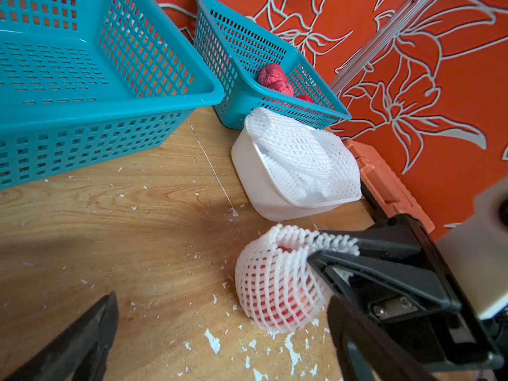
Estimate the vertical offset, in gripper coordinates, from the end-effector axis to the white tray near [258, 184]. Down: 4.4 centimeters.
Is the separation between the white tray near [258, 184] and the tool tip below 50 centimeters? Yes.
